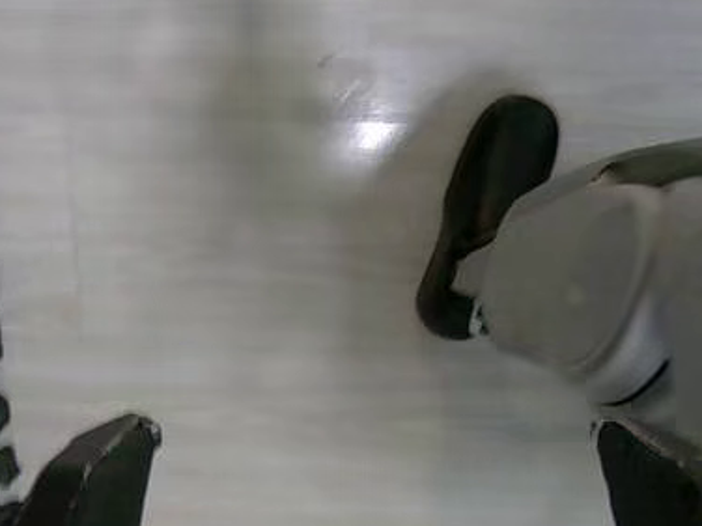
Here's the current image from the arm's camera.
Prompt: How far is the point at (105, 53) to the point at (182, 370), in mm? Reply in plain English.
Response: The distance of the point at (105, 53) from the point at (182, 370) is about 248 mm.

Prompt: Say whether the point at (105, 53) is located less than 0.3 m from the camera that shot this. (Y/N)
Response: N

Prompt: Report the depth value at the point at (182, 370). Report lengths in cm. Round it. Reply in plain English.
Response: The distance between the lens and the point at (182, 370) is 61 cm.

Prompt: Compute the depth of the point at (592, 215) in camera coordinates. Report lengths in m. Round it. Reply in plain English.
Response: The point at (592, 215) lies at roughly 0.25 m from the camera.

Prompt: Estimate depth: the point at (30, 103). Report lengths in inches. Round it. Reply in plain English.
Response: The point at (30, 103) lies at roughly 22 in from the camera.

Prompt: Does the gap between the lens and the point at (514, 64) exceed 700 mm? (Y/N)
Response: N

